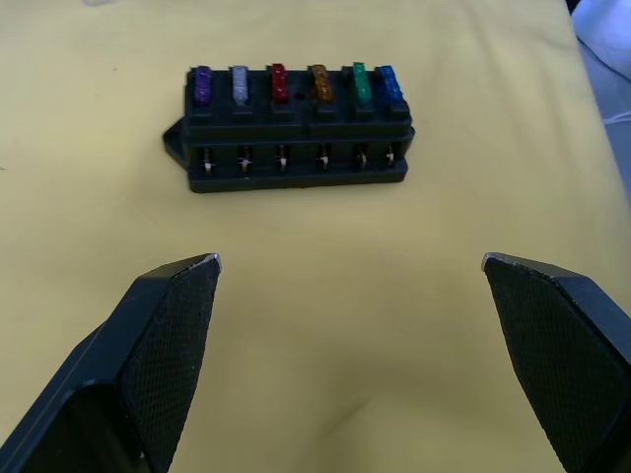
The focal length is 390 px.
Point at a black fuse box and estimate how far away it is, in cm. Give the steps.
Location: (257, 143)
Edges: (165, 132), (411, 120)
Span in the image = √((411 - 165)² + (132 - 120)²) = 246 px
Real span ≈ 10.1 cm
Depth = focal length × real span / span in the image = 390 × 10.1 / 246 = 16.0 cm
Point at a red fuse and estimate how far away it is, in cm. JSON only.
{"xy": [279, 74], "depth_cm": 15.1}
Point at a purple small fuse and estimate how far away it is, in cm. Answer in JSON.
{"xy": [202, 71], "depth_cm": 14.9}
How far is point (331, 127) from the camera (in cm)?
15.0
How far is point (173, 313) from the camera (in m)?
0.072
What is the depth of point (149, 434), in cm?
6.3
